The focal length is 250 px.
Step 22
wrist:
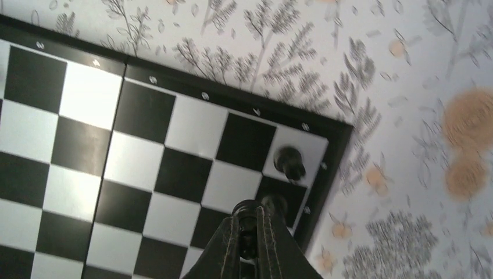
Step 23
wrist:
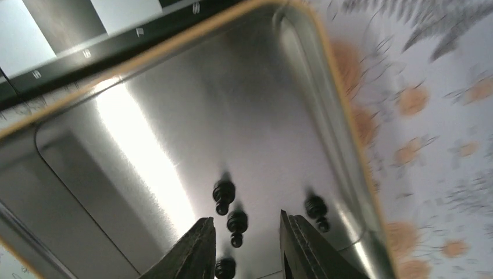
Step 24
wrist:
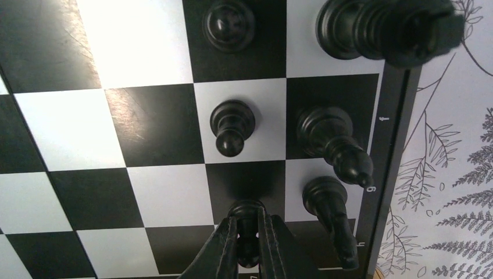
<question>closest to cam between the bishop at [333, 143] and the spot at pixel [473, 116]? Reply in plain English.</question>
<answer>The bishop at [333, 143] is in front.</answer>
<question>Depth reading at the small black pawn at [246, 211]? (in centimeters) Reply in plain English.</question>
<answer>10.0 centimetres or so.</answer>
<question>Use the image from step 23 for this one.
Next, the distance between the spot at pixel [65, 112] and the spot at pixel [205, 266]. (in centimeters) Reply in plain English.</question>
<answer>It's about 13.8 centimetres.</answer>
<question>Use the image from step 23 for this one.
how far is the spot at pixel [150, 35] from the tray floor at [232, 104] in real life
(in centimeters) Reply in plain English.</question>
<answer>The distance is about 5.9 centimetres.</answer>
